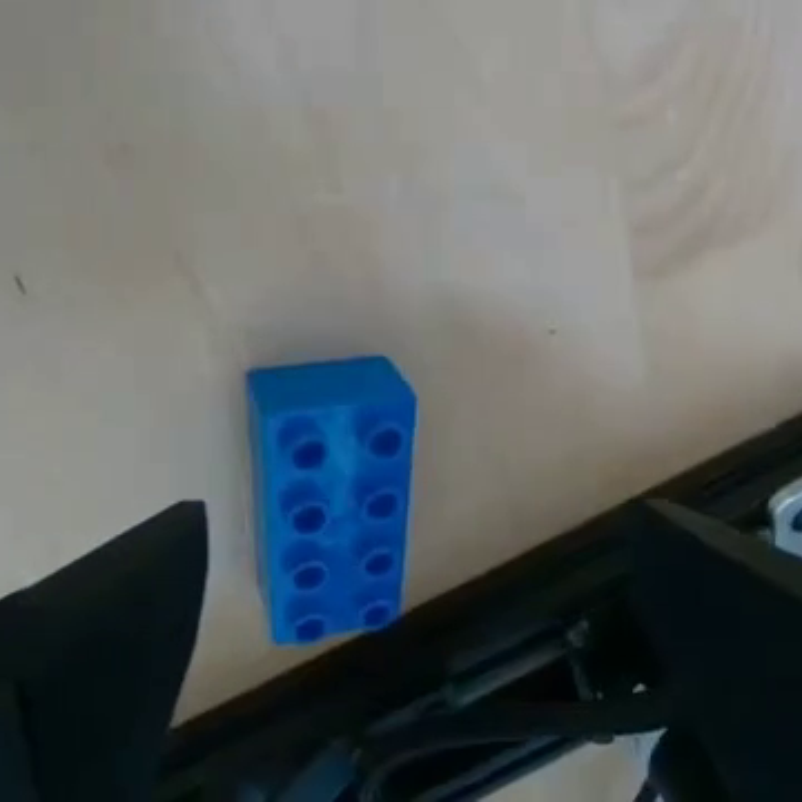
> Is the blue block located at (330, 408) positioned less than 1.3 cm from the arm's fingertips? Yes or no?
no
